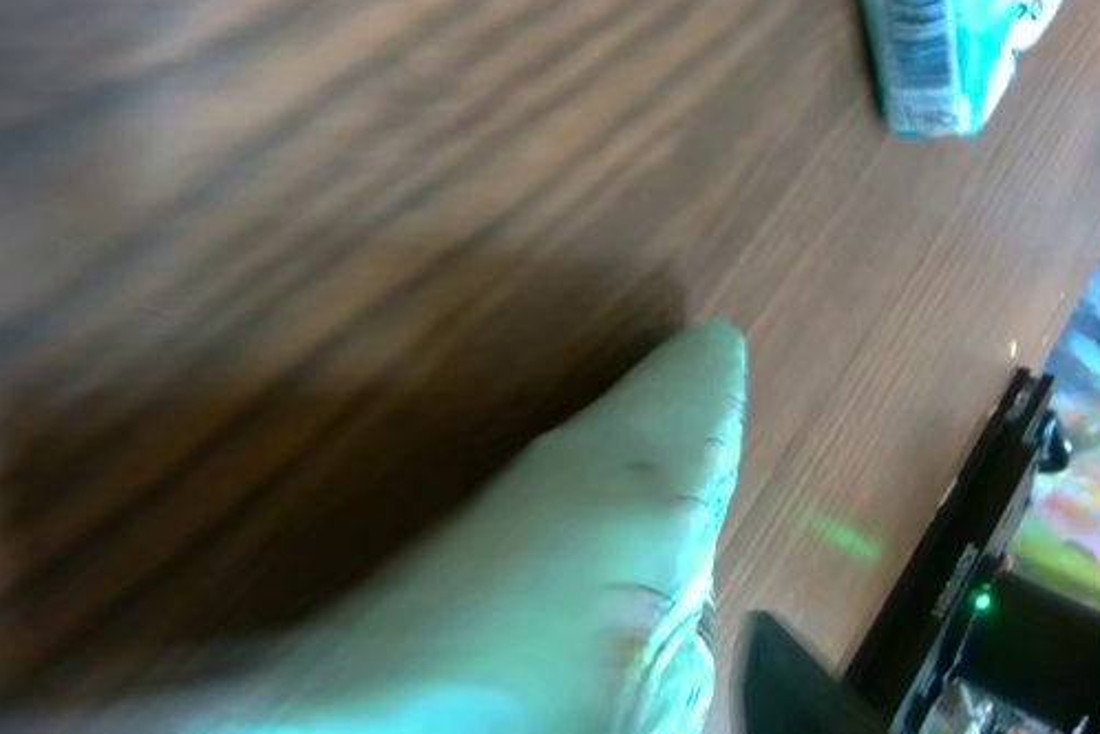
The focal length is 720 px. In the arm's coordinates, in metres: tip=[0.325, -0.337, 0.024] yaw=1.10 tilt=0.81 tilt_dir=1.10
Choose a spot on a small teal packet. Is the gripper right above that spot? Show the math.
Small teal packet: pixel (948, 34)
Going straight down, the gripper lands at: (441, 531)
Gap right in the picture ~ 0.121 m
Gap up in the picture ~ 0.074 m
Picture right, in the arm's axes = (cos(yaw), sin(yaw)) = (cos(1.10), sin(1.10)) = (0.454, 0.891)
Picture up, in the arm's axes = (-sin(yaw), cos(yaw)) = (-0.891, 0.454)
Move = gap right * picture right + gap up * picture up = 0.121 * (0.454, 0.891) + 0.074 * (-0.891, 0.454) = (-0.011, 0.141) m
Goal = tip + move = (0.325, -0.337) + (-0.011, 0.141) = (0.314, -0.196) m
Length of the move = sqrt((-0.011)**2 + 0.141**2) = 0.141 m
Lined up (within 0.02 m)? 0.141 >= 0.02, so no
